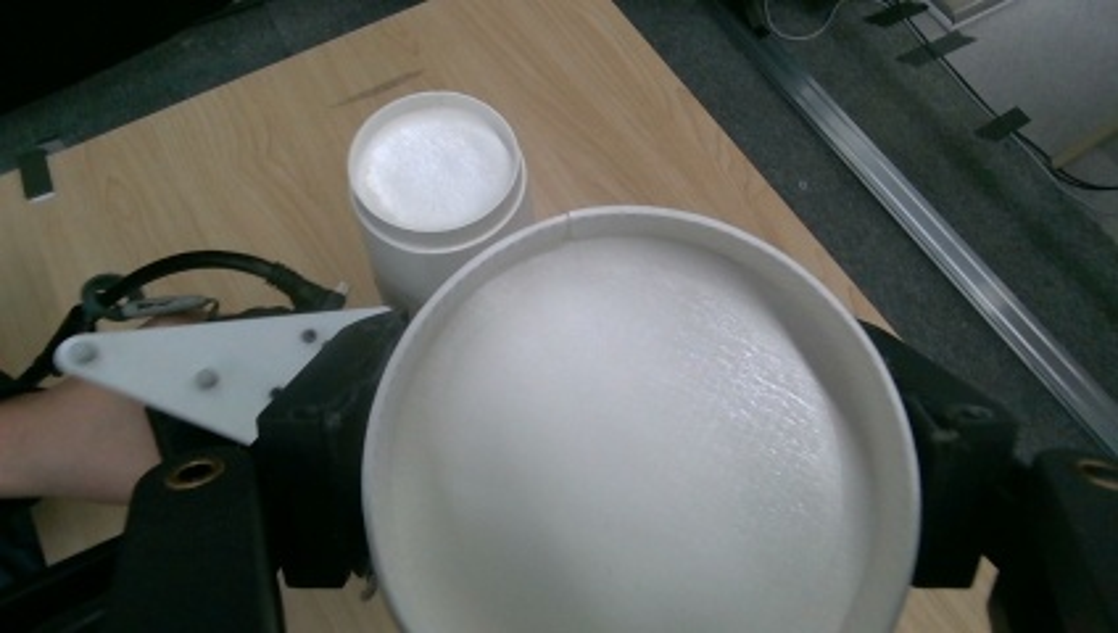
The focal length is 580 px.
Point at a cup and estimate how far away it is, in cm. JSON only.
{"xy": [441, 199], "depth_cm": 20.3}
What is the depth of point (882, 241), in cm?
122.5
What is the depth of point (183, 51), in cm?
130.7
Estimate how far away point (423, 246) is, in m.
0.203
